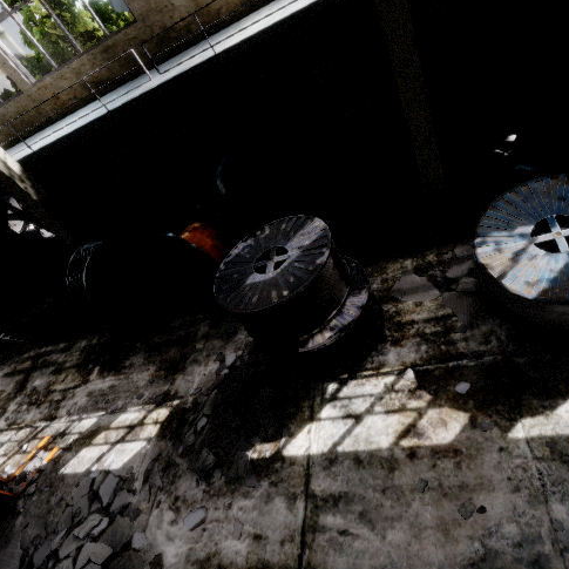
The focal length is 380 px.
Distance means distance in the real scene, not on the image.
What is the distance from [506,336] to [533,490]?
2.07 m

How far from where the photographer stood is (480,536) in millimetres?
3839

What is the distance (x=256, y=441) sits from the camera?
6.01 metres

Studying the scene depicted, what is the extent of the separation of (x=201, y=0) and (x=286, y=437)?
933 cm

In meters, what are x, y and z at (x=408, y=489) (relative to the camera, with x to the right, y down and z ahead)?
(1.57, 2.57, 4.48)

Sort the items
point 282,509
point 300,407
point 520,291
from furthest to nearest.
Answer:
point 300,407, point 282,509, point 520,291

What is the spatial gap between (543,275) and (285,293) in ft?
11.0

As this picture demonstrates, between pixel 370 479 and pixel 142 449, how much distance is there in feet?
14.4

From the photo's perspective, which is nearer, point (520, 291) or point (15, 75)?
point (520, 291)

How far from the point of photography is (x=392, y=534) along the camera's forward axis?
426 centimetres

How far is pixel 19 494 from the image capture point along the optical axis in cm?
783

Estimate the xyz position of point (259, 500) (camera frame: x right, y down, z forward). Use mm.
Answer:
(-329, 3113, 5345)

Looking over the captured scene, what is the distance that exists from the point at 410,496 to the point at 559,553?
1.55 meters

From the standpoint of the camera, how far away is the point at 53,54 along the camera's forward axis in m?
25.3

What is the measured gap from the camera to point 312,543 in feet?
15.2

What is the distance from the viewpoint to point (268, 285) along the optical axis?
5.63 m

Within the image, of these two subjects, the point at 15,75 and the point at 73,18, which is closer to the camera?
the point at 15,75

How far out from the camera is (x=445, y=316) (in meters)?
5.87

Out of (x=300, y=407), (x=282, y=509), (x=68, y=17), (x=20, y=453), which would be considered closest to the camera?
(x=282, y=509)

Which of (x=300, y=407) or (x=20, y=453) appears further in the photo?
(x=20, y=453)

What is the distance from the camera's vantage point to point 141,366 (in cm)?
882

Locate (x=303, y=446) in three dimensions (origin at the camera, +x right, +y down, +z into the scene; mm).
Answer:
(307, 2451, 5571)

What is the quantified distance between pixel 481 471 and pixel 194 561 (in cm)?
407
